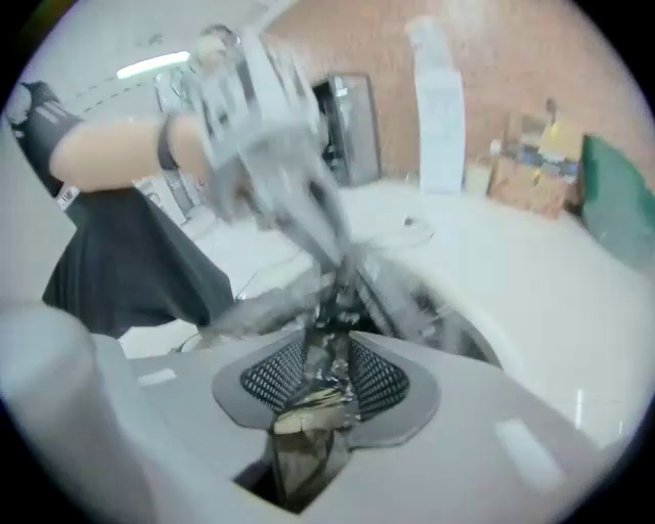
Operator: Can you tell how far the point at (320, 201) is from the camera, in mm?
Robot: 161
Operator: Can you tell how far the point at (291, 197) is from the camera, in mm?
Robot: 116
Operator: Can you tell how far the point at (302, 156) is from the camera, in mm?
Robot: 115
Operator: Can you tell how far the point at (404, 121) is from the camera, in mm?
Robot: 1056
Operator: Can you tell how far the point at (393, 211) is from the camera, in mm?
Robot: 897
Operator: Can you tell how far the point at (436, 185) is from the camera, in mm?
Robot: 965
